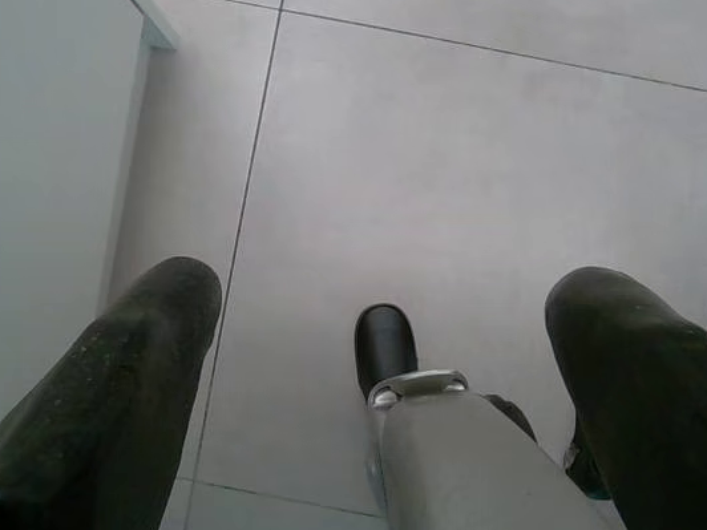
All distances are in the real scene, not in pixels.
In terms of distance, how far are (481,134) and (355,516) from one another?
0.474 meters

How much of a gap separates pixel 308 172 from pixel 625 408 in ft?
1.899

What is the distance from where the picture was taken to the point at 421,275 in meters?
0.638

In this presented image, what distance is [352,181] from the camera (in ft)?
2.080

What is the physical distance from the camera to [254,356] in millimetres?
636

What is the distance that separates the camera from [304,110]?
633mm

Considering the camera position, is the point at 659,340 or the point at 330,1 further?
the point at 330,1

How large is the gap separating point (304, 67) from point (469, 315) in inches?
13.72

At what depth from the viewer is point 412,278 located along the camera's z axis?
638mm

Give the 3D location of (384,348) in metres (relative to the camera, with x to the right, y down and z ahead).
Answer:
(0.035, 0.094, 0.610)

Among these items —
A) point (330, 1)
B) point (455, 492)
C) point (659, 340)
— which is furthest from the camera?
point (330, 1)

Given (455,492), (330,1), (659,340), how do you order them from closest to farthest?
(659,340) → (455,492) → (330,1)

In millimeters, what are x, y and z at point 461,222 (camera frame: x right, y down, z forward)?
(127, -50, 638)

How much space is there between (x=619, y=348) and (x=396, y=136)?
57.8cm

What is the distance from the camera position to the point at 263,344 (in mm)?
636

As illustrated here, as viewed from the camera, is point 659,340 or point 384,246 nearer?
point 659,340

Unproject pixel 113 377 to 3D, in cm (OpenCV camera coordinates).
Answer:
(-2.8, 1.3, 6.3)

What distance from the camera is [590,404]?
0.282 ft

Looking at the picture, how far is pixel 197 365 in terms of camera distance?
0.299ft

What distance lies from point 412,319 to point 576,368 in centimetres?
55.0

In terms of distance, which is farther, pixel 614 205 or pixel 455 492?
pixel 614 205

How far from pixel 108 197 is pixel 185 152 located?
5.16 inches

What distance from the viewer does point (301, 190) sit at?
63.3 centimetres
